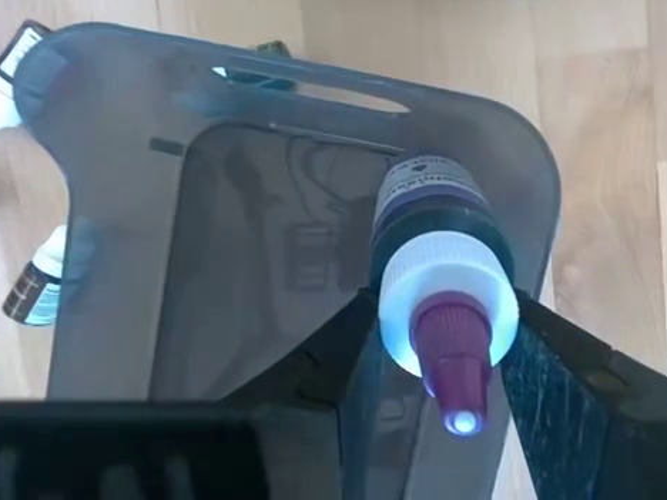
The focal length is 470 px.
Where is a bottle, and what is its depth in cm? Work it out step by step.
Position in the image: (441, 262)
Edge pixels: (379, 303), (512, 287)
Apparent span = sqrt((512 - 379)**2 + (303 - 287)**2) = 134 px
Actual span ~ 2.6 cm
Depth = focal length * actual span / apparent span = 470 * 2.6 / 134 = 9.1 cm
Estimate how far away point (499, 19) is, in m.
0.186
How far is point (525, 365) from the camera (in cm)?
8.4
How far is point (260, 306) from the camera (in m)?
0.196
